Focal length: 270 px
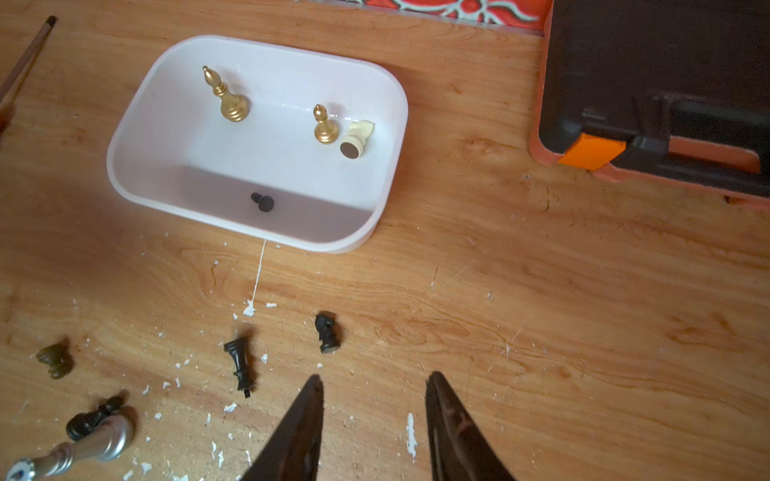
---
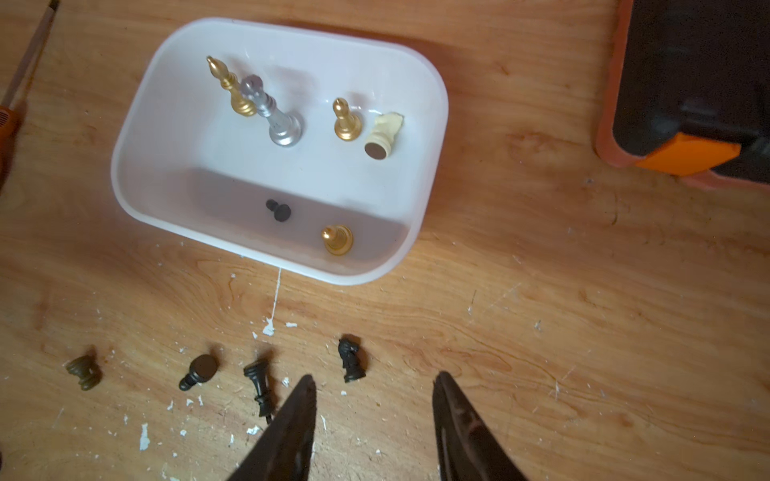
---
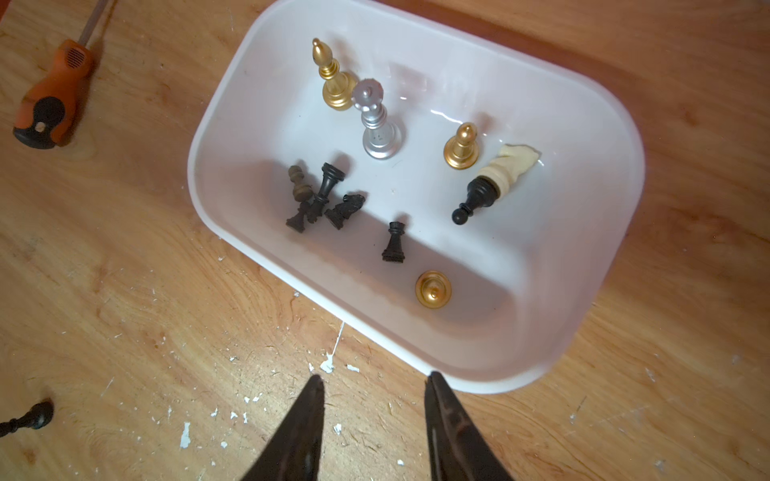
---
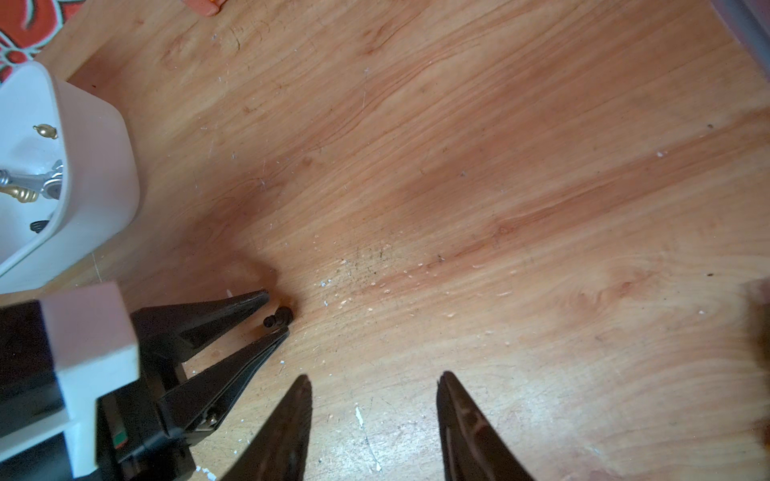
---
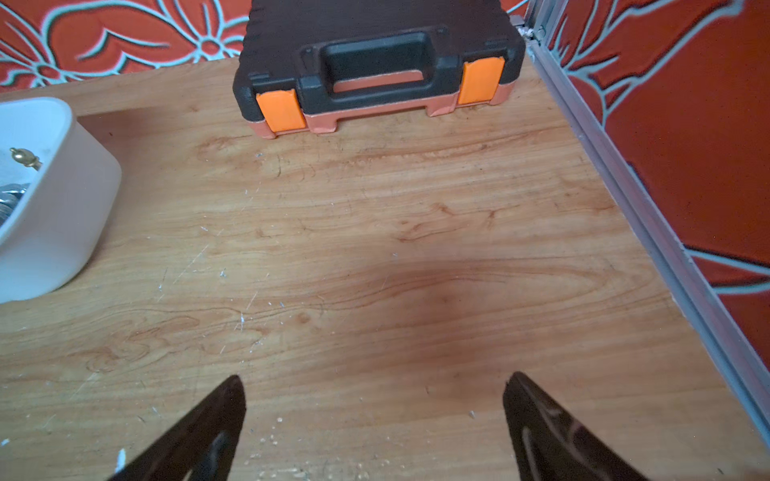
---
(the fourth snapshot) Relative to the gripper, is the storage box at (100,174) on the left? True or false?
true
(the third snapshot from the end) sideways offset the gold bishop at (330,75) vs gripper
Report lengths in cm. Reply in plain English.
The horizontal offset in the image from the tool tip to the gold bishop at (330,75) is 3.6 cm left.
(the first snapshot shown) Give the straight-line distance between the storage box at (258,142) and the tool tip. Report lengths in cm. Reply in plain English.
The Euclidean distance from the gripper fingertips to the storage box at (258,142) is 28.6 cm.
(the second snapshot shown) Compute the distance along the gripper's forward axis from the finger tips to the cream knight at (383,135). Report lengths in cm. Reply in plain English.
The cream knight at (383,135) lies ahead of the gripper tips, along the gripper axis, by 18.4 cm.
